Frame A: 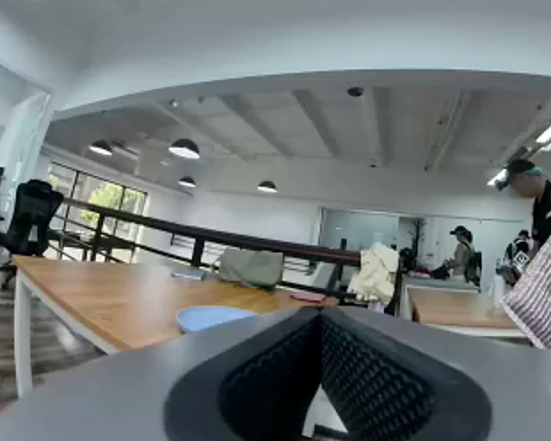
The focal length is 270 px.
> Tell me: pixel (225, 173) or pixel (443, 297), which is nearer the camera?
Pixel (443, 297).
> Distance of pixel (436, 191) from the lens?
5.3 m.
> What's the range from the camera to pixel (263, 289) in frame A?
1.3 m.
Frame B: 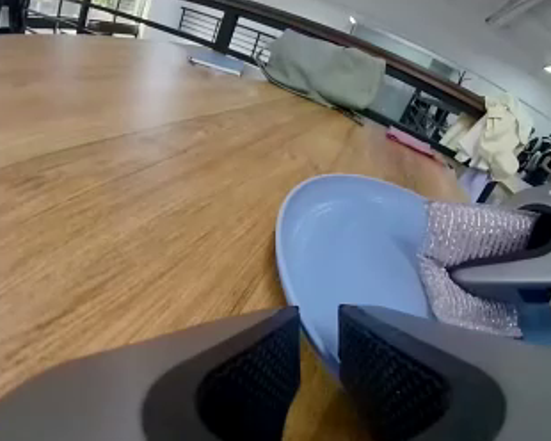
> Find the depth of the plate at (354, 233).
0.2 m.
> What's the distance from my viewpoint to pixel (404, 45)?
4.1 m.
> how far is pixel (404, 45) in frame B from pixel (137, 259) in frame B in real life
5.9 m.
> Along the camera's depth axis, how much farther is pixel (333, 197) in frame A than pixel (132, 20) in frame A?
3.3 m.
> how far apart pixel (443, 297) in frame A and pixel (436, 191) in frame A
4.6 m.
